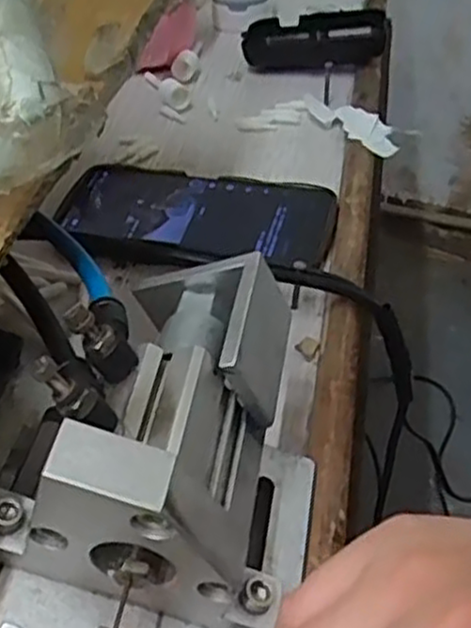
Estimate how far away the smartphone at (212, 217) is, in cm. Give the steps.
Edge pixels: (56, 209), (332, 238)
Physical span across the view ~ 17.1 cm
Span in the image = sqrt((332 - 56)**2 + (238 - 209)**2) = 278 px
Focal length ~ 750 px
Distance = focal length * physical span / span in the image = 750 * 17.1 / 278 = 46.1 cm
